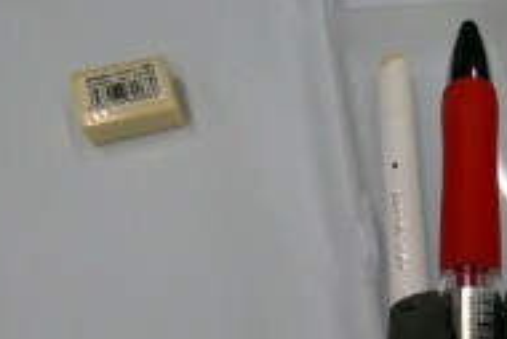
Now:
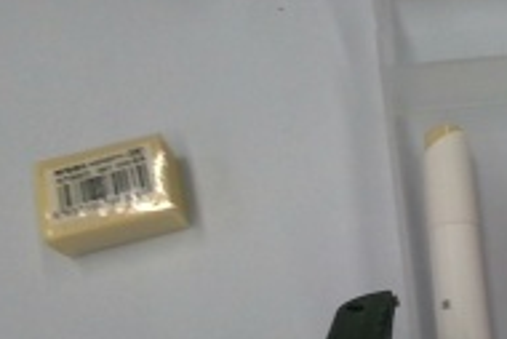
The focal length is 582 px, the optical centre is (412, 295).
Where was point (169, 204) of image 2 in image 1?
[173, 104]
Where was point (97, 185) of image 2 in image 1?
[119, 89]
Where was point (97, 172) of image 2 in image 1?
[118, 80]
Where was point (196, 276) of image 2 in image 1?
[192, 159]
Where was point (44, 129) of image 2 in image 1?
[66, 55]
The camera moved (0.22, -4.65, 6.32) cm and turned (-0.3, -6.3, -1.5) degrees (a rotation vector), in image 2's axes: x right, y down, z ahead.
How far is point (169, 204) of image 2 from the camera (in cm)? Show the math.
Same point in image 1: (173, 104)
Lens distortion: small
Without the rotation = (173, 104) rotated by (0.3, 6.3, 1.5) degrees = (249, 103)
Disparity in y = 103 - 204 = -101 px
Pixels from centre = 103 - 295 = -192 px
Depth = (focal length × move down - pixels from centre × move ahead) / disparity = (582 × (-4.65) - (-192) × 6.32) / (-101) = (-2706.3 - (-1213.44)) / (-101) = -1492.86 / (-101) = 14.8 cm
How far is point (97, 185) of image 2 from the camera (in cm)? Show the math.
Same point in image 1: (119, 89)
Lens distortion: small
Without the rotation = (119, 89) rotated by (0.3, 6.3, 1.5) degrees = (200, 89)
Disparity in x = 200 - 97 = 103 px
Pixels from centre = 200 - 412 = -212 px
Depth = (focal length × move right - pixels from centre × move ahead) / disparity = (582 × 0.22 - (-212) × 6.32) / 103 = (128.04 - (-1339.84)) / 103 = 1467.88 / 103 = 14.3 cm
